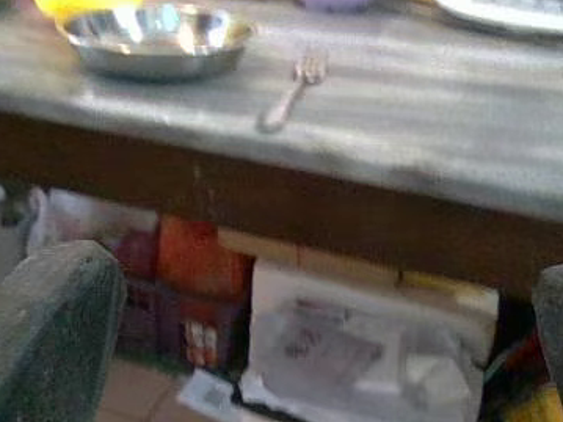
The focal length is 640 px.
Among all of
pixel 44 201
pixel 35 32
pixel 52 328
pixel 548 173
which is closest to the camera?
pixel 52 328

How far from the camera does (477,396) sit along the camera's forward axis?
841 millimetres

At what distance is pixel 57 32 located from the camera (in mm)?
591

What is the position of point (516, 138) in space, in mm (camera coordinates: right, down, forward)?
(158, -49, 427)

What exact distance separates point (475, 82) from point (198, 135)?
0.848 ft

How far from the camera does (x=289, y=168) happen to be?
41.1 centimetres

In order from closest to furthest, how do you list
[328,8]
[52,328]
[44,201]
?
[52,328] → [328,8] → [44,201]

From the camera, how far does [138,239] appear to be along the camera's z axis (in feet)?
3.73

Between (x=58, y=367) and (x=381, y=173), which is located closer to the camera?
(x=58, y=367)

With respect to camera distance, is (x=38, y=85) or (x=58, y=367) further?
(x=38, y=85)

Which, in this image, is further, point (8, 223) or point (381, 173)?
point (8, 223)

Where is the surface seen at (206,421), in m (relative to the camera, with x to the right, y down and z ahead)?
(-0.134, 0.369, 1.095)

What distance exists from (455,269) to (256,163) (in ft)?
0.49

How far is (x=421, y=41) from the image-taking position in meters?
0.66

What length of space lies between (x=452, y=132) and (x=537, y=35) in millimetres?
348

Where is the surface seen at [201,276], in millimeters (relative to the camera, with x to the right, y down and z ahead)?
(-143, 116, 1116)

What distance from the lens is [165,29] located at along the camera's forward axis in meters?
0.57

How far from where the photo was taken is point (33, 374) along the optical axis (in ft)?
0.22

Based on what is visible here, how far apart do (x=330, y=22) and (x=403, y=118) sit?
0.30 m

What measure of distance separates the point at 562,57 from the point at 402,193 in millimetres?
345

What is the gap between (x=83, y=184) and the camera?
0.49 m

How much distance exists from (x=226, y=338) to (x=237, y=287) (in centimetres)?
10.1

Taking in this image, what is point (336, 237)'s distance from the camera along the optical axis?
439 millimetres
